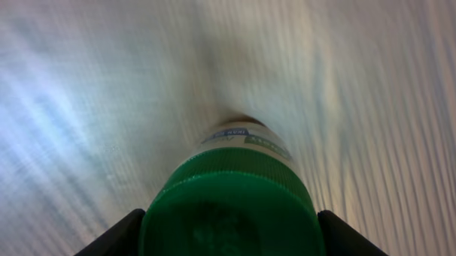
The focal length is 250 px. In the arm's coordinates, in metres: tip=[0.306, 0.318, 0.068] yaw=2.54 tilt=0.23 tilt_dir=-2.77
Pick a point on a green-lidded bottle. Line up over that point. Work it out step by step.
Green-lidded bottle: at (229, 221)
Where the gripper would land: (238, 223)
Error right in the image ≈ -0.005 m
Error up in the image ≈ 0.013 m
Image right, in the arm's axes = (cos(yaw), sin(yaw)) = (cos(2.54), sin(2.54)) = (-0.824, 0.566)
Image up, in the arm's axes = (-sin(yaw), cos(yaw)) = (-0.566, -0.824)
Move = error right × image right + error up × image up = -0.005 × (-0.824, 0.566) + 0.013 × (-0.566, -0.824) = (-0.003, -0.014) m
New position = tip + move = (0.306, 0.318) + (-0.003, -0.014) = (0.303, 0.304) m
Distance to move = √((-0.003)² + (-0.014)²) = 0.014 m
Lined up already (within 0.02 m)? 0.014 < 0.02, so yes
